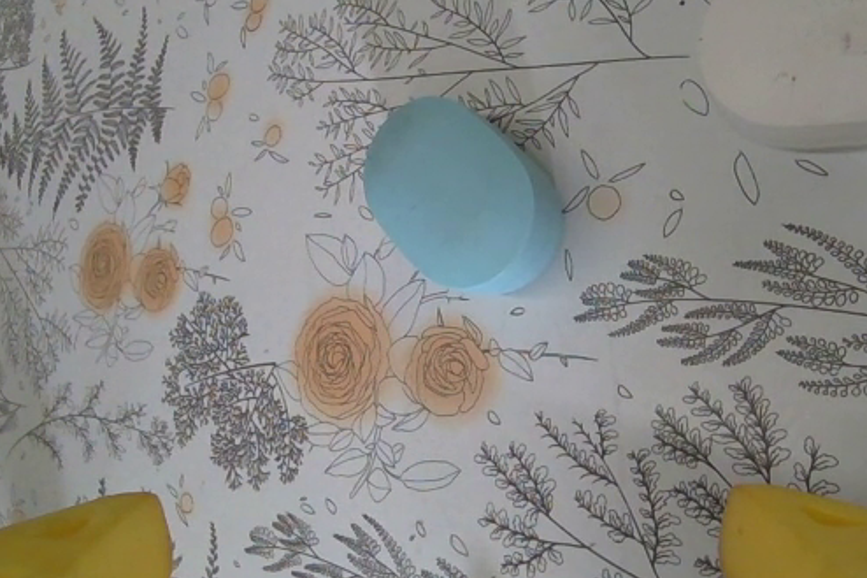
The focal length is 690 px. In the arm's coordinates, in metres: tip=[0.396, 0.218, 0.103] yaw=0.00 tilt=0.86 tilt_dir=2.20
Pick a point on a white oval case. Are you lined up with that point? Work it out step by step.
White oval case: pixel (853, 27)
Going straight down, the gripper lands at: (646, 474)
Offset right in the picture ≈ 0.056 m
Offset up in the picture ≈ 0.085 m
Picture right, in the arm's axes = (cos(yaw), sin(yaw)) = (cos(0.00), sin(0.00)) = (1.000, 0.000)
Picture up, in the arm's axes = (-sin(yaw), cos(yaw)) = (0.000, 1.000)
Move = offset right × picture right + offset up × picture up = 0.056 × (1.000, 0.000) + 0.085 × (0.000, 1.000) = (0.056, 0.085) m
New position = tip + move = (0.396, 0.218) + (0.056, 0.085) = (0.452, 0.303) m
Length of the move = √(0.056² + 0.085²) = 0.102 m
Lined up (within 0.02 m)? 0.102 ≥ 0.02, so no
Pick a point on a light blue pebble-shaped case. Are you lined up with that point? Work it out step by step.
Light blue pebble-shaped case: pixel (457, 194)
Going straight down, the gripper lands at: (646, 474)
Offset right in the picture ≈ -0.034 m
Offset up in the picture ≈ 0.069 m
Picture right, in the arm's axes = (cos(yaw), sin(yaw)) = (cos(0.00), sin(0.00)) = (1.000, 0.000)
Picture up, in the arm's axes = (-sin(yaw), cos(yaw)) = (0.000, 1.000)
Move = offset right × picture right + offset up × picture up = -0.034 × (1.000, 0.000) + 0.069 × (0.000, 1.000) = (-0.034, 0.069) m
New position = tip + move = (0.396, 0.218) + (-0.034, 0.069) = (0.362, 0.287) m
Length of the move = √((-0.034)² + 0.069²) = 0.077 m
Lined up (within 0.02 m)? 0.077 ≥ 0.02, so no
